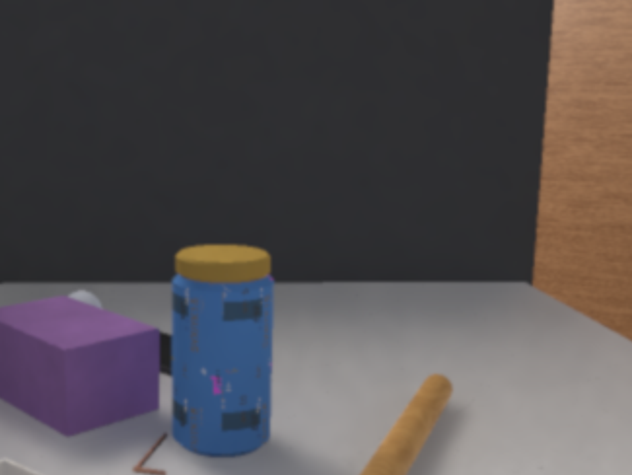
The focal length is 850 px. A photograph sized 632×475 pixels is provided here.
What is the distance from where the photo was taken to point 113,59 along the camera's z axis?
108.5 centimetres

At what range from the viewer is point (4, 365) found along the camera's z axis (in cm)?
69.2

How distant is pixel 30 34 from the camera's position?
3.480 feet

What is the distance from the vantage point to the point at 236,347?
59.9 centimetres

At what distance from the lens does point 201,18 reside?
1.09 meters

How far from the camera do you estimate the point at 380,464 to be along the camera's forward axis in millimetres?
564
